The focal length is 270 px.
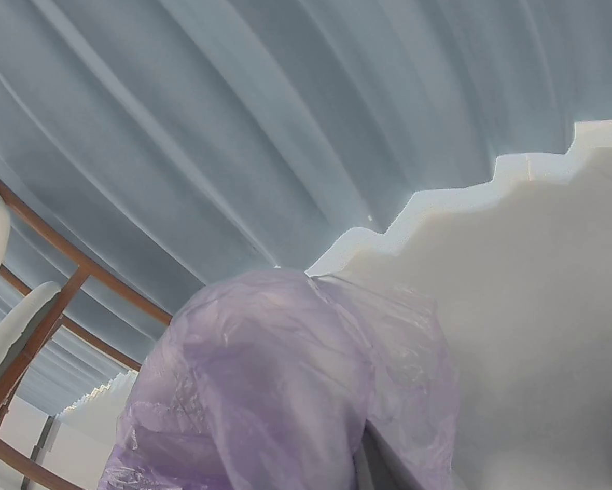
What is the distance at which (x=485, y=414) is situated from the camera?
0.215 m

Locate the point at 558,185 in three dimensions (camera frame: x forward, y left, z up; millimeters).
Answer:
(363, -447, 129)

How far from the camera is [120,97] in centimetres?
41.9

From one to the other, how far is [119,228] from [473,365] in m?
0.799

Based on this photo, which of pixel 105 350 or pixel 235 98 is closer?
pixel 235 98

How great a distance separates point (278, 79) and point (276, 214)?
0.839 ft

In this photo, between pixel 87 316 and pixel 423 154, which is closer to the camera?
pixel 423 154

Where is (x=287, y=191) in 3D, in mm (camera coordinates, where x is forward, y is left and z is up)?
(562, 39, 110)

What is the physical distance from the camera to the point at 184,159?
0.473m

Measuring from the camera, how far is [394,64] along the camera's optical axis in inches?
15.59

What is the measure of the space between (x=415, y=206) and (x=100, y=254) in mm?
774

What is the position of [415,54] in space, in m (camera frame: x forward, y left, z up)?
(0.360, -0.160, 0.303)

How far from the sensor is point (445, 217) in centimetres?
50.4

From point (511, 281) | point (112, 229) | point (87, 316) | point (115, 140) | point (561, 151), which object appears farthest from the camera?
point (87, 316)

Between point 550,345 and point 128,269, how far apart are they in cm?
86.1

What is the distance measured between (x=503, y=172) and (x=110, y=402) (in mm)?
1688

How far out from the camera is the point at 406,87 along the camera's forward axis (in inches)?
16.31

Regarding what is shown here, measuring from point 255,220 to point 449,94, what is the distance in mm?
415

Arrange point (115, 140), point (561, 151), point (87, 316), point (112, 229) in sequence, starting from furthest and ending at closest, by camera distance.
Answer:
point (87, 316) > point (112, 229) > point (115, 140) > point (561, 151)

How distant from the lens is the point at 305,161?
1.781 ft

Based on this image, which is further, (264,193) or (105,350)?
(105,350)

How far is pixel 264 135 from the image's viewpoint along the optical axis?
52.3 centimetres

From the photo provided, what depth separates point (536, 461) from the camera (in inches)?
5.75
